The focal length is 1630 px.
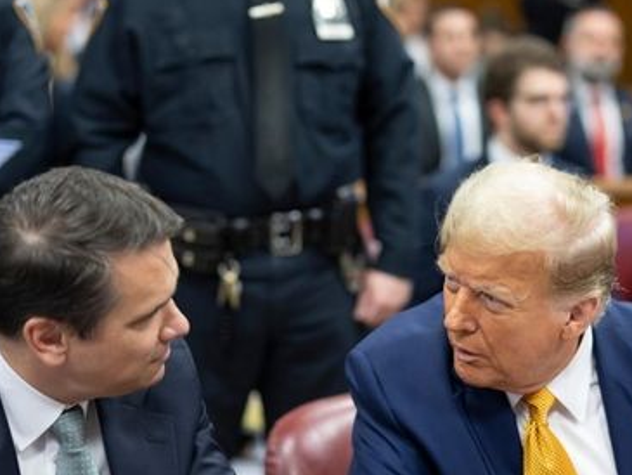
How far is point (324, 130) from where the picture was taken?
11.5 feet

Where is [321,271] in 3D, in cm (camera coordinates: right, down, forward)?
(1, 7, 353)

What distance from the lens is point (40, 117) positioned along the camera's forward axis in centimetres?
343

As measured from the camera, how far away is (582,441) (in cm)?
226

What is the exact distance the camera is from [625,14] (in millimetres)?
10926

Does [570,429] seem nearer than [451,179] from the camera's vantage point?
Yes

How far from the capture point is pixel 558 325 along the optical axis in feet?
7.09

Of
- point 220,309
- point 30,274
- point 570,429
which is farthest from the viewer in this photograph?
point 220,309

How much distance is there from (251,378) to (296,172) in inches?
18.1

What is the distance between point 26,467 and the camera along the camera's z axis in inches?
80.8

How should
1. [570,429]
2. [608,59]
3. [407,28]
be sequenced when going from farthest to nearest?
[407,28], [608,59], [570,429]

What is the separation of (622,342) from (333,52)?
136 centimetres

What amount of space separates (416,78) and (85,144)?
80 cm

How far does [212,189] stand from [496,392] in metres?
1.31

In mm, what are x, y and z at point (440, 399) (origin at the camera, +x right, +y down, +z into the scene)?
(171, 222, 2226)

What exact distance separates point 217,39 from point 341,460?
1266 mm

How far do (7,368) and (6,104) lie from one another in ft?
4.85

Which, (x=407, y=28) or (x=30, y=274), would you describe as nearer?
(x=30, y=274)

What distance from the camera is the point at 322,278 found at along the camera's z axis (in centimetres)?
353

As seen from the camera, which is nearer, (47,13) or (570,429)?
(570,429)

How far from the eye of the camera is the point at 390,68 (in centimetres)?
361

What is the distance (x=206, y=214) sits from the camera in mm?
3417

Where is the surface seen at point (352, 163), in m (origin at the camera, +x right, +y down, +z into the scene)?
(0.08, -0.16, 3.57)
